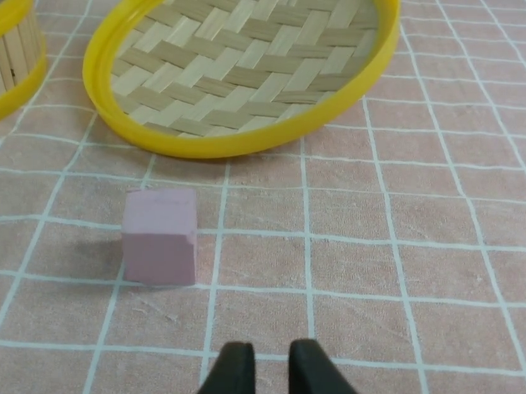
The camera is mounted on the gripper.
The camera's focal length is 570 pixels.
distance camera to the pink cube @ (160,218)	26.8 centimetres
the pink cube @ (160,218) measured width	3.4 centimetres
